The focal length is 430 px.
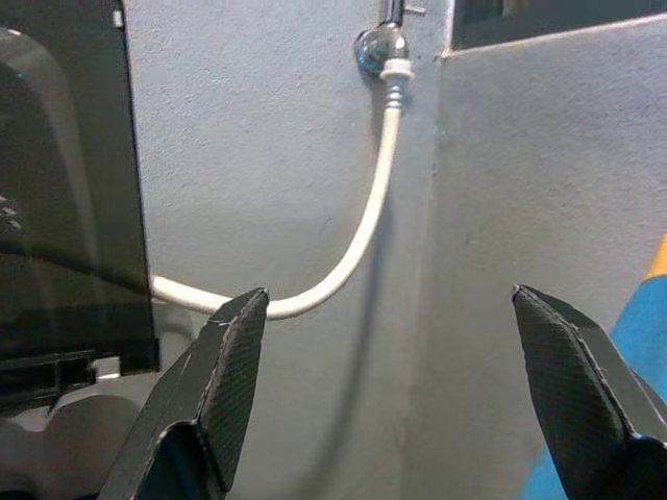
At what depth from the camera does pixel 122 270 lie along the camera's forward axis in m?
0.31

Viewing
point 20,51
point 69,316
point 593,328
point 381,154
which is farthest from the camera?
point 381,154

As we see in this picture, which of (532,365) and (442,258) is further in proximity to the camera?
(442,258)

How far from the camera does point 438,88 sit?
541mm

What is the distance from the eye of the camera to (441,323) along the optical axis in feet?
1.93

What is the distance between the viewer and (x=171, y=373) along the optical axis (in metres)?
0.08

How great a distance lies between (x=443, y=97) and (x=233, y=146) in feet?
0.88

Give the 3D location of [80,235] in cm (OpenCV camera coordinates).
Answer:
(-17.8, -0.9, 29.5)

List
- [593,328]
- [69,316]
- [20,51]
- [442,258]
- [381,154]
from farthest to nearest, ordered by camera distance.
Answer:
[442,258] > [381,154] > [69,316] > [20,51] > [593,328]

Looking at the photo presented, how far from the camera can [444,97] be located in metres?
0.53

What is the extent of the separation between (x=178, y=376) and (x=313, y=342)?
52.7 centimetres

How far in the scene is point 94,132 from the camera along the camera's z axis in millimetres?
279

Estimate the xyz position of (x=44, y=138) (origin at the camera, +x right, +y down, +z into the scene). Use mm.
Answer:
(-187, -71, 269)

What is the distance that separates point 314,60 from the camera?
1.567 feet

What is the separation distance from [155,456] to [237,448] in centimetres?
2.4

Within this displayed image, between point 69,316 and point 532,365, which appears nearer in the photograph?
point 532,365

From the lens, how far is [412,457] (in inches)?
26.90

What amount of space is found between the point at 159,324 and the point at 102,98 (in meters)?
0.17

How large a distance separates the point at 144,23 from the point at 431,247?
1.398 ft

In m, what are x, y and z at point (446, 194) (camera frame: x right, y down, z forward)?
(0.144, -0.071, 0.552)

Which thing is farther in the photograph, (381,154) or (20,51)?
(381,154)

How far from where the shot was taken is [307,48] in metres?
0.47

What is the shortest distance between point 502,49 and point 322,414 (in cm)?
53.7
